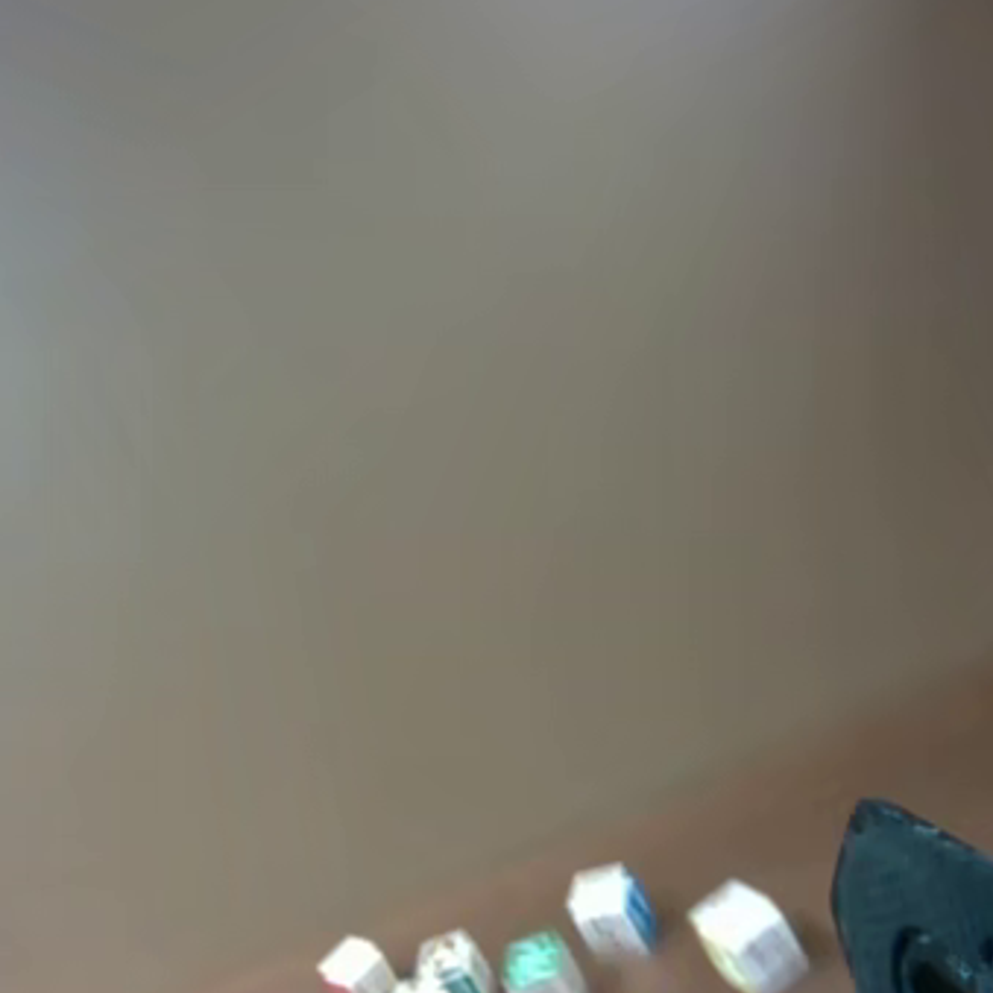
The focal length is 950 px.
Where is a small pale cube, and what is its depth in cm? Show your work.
Position in the image: (748, 938)
Opposite edges: (716, 965), (781, 916)
Span in pixels = sqrt((781 - 716)^2 + (965 - 916)^2) = 81 px
Real span ≈ 3.8 cm
Depth = focal length * real span / span in pixels = 950 * 3.8 / 81 = 44.6 cm
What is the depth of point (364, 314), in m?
0.608
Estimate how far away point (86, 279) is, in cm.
62.9
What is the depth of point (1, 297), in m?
0.639
